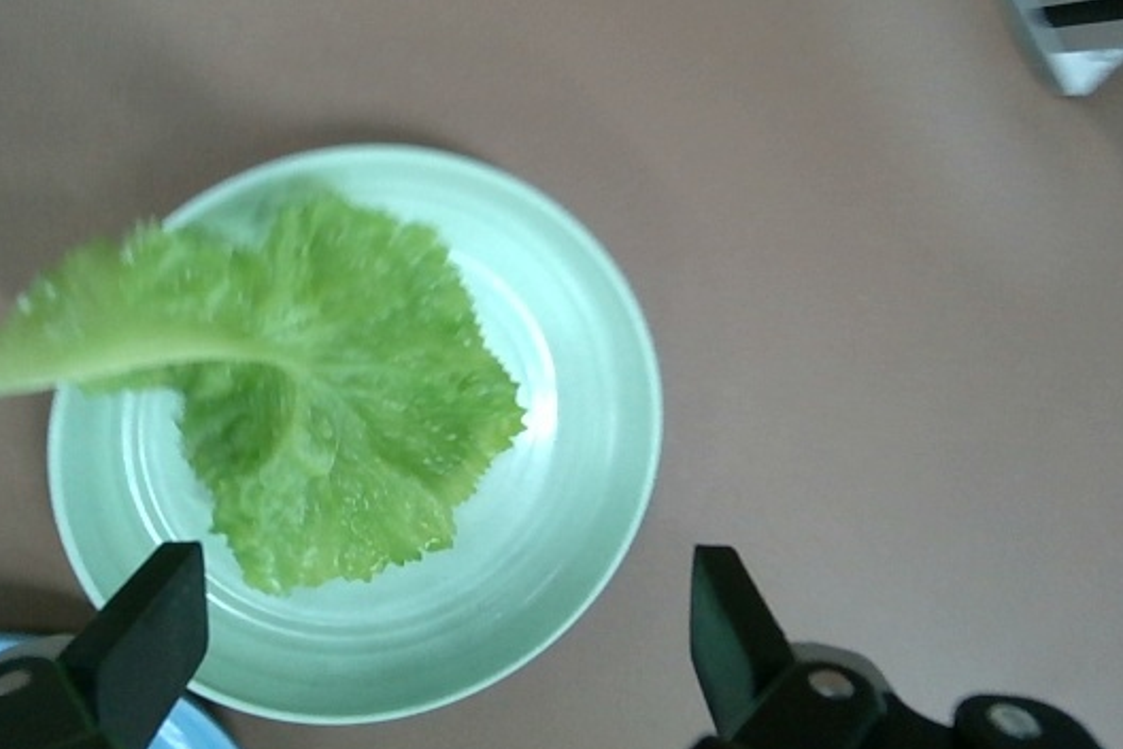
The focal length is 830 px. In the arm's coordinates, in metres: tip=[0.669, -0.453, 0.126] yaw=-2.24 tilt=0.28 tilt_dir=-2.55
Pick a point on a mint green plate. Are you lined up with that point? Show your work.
Mint green plate: pixel (411, 641)
Where the gripper would land: (377, 412)
Gap right in the image: about 0.009 m
Gap up in the image: about -0.090 m
Image right, in the arm's axes = (cos(yaw), sin(yaw)) = (cos(-2.24), sin(-2.24)) = (-0.620, -0.784)
Image up, in the arm's axes = (-sin(yaw), cos(yaw)) = (0.784, -0.620)
Move = gap right * image right + gap up * image up = 0.009 * (-0.620, -0.784) + (-0.090) * (0.784, -0.620) = (-0.076, 0.049) m
New position = tip + move = (0.669, -0.453) + (-0.076, 0.049) = (0.593, -0.404) m
Distance to move = sqrt((-0.076)^2 + 0.049^2) = 0.090 m
Lined up (within 0.02 m)? 0.090 >= 0.02, so no
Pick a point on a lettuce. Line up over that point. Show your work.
Lettuce: pixel (349, 407)
Where the gripper would land: (377, 412)
Gap right in the image: about -0.009 m
Gap up in the image: about 0.003 m
Image right, in the arm's axes = (cos(yaw), sin(yaw)) = (cos(-2.24), sin(-2.24)) = (-0.620, -0.784)
Image up, in the arm's axes = (-sin(yaw), cos(yaw)) = (0.784, -0.620)
Move = gap right * image right + gap up * image up = -0.009 * (-0.620, -0.784) + 0.003 * (0.784, -0.620) = (0.008, 0.005) m
New position = tip + move = (0.669, -0.453) + (0.008, 0.005) = (0.677, -0.448) m
Distance to move = sqrt(0.008^2 + 0.005^2) = 0.009 m
Lined up before moving (within 0.02 m)? 0.009 < 0.02, so yes
